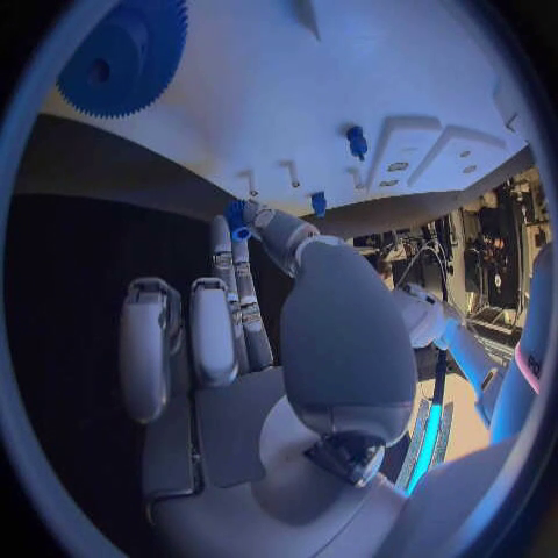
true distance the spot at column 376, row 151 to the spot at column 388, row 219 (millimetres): 312
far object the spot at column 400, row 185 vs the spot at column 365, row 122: spot at column 400, row 185
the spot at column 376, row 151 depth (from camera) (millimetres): 111
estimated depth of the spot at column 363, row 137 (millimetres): 90
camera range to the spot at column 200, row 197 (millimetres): 158
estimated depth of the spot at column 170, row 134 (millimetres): 72
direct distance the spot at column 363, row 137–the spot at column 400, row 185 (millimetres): 130
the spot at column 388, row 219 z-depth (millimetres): 342
